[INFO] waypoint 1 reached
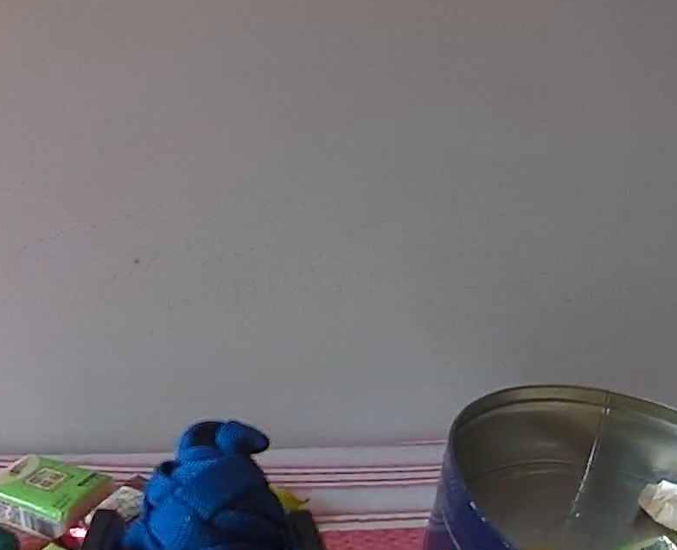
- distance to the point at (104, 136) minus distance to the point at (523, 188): -82 mm.
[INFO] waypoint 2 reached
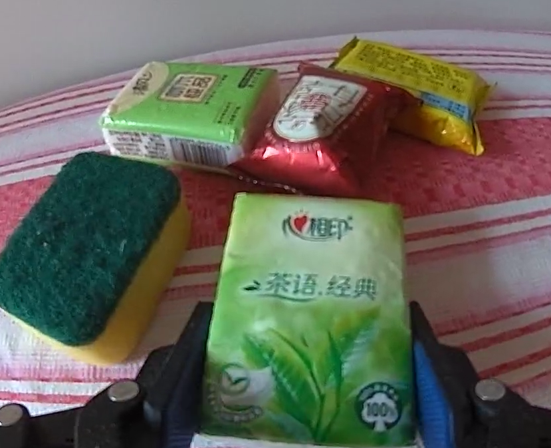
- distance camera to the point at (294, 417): 87 mm.
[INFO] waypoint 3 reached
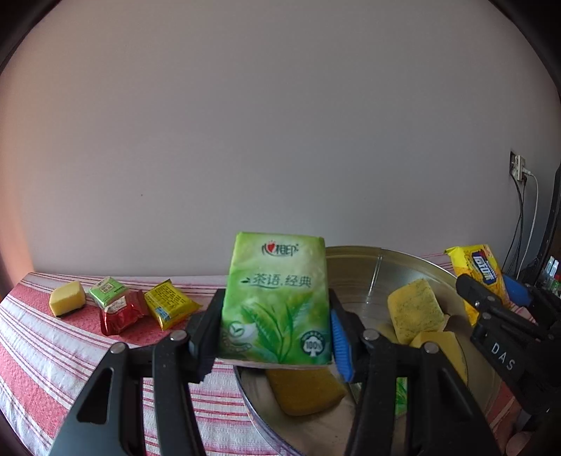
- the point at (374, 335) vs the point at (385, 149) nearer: The point at (374, 335).
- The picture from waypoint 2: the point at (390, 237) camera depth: 114 mm.
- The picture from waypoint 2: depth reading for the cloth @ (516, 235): 141 mm.
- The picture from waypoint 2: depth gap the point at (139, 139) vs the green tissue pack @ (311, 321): 61 mm.
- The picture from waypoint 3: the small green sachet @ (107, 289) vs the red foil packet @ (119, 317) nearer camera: The red foil packet.
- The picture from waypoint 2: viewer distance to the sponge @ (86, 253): 113 mm.
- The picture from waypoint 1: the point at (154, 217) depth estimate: 332 mm.
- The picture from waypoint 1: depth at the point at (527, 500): 327 mm.
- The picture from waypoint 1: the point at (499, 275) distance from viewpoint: 404 mm.
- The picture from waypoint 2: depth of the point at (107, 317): 105 mm.
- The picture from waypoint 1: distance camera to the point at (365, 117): 357 mm.
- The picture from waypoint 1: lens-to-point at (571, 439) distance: 368 mm.
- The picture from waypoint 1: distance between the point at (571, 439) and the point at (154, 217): 340 mm.
